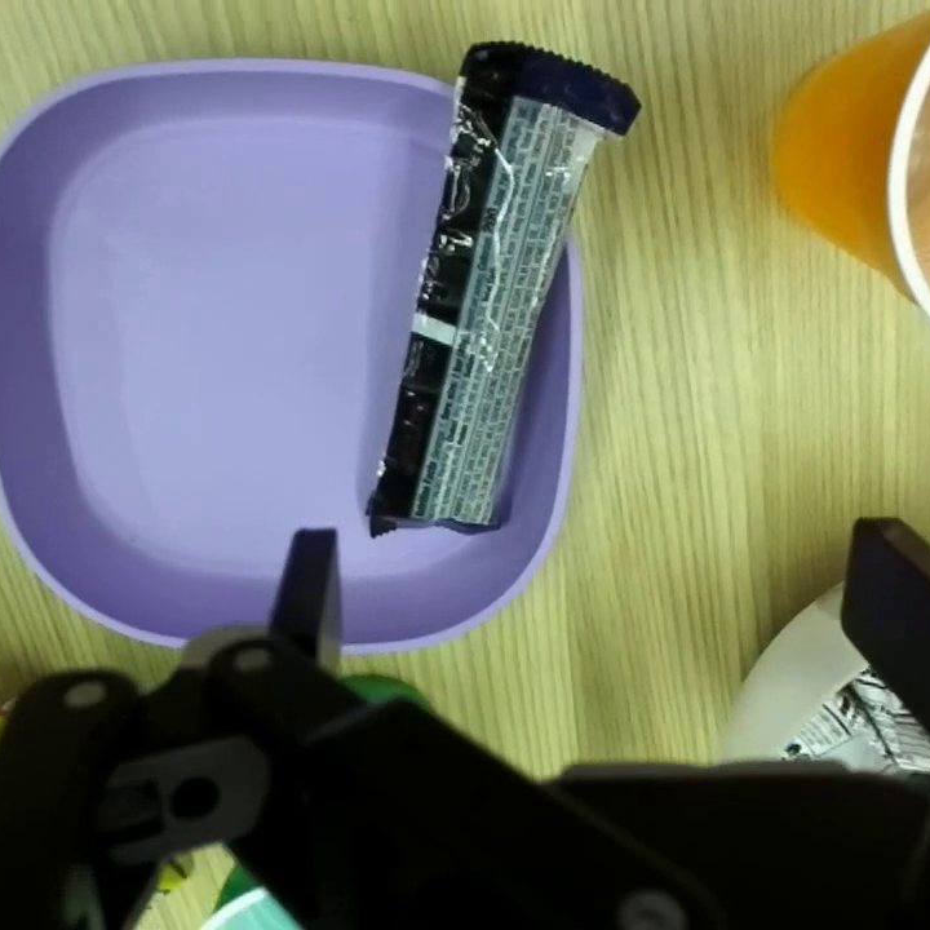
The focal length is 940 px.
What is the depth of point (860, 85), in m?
0.215
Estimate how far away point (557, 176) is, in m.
0.246
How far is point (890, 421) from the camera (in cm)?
32.0
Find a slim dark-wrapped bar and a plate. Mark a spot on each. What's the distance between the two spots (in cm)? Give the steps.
Slim dark-wrapped bar: pixel (543, 105), depth ≈ 24.0 cm
Plate: pixel (209, 191), depth ≈ 29.5 cm
Offset in the image plane ≈ 9.7 cm
Depth offset = 29.5 - 24.0 = 5.5 cm
Total distance = √(offset in the image plane² + depth offset²) = √(9.7² + 5.5²) = 11.2 cm
